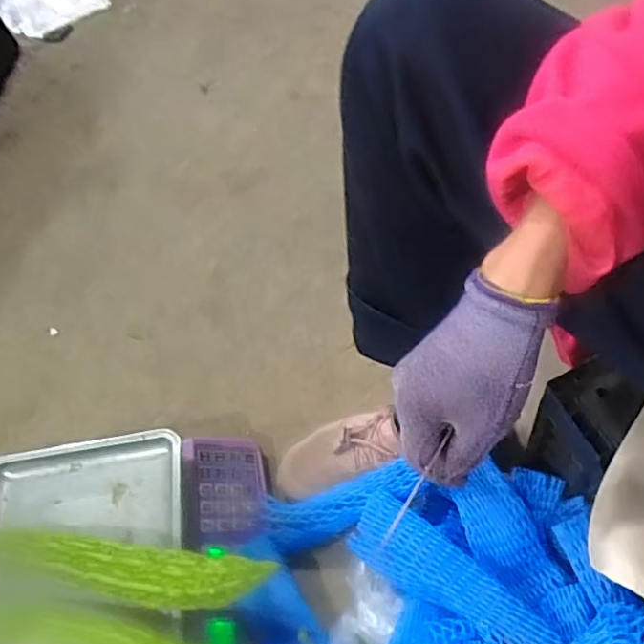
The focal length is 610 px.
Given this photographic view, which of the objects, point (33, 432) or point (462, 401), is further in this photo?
point (33, 432)

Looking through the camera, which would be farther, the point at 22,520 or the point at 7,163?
the point at 7,163

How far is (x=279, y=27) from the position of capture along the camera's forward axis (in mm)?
1106

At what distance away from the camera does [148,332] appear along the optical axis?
32.93 inches

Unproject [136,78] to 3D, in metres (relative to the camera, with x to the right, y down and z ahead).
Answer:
(-0.279, -0.370, 1.065)

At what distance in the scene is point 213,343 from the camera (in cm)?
80.8

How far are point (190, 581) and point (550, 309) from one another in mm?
383

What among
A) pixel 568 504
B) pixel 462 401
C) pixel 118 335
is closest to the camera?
pixel 462 401

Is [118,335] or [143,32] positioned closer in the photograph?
[118,335]

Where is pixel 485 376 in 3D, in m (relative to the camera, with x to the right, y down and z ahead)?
(0.086, 0.029, 0.307)

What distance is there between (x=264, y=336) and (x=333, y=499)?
259 millimetres

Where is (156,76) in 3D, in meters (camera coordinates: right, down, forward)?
(-0.249, -0.374, 1.064)

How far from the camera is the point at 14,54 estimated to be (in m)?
1.093

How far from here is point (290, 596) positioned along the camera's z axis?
0.591 metres

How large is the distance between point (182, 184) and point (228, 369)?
0.305 meters

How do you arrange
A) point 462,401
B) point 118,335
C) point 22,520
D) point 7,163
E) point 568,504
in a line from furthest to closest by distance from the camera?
1. point 7,163
2. point 118,335
3. point 22,520
4. point 568,504
5. point 462,401

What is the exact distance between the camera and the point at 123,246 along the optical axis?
0.915m

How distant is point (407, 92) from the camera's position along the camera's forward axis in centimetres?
35.8

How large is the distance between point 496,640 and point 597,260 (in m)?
0.343

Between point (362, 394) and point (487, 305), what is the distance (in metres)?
0.459

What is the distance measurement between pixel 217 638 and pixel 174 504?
0.136 m

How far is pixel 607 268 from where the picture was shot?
308 millimetres

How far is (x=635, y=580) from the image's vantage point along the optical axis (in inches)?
14.66
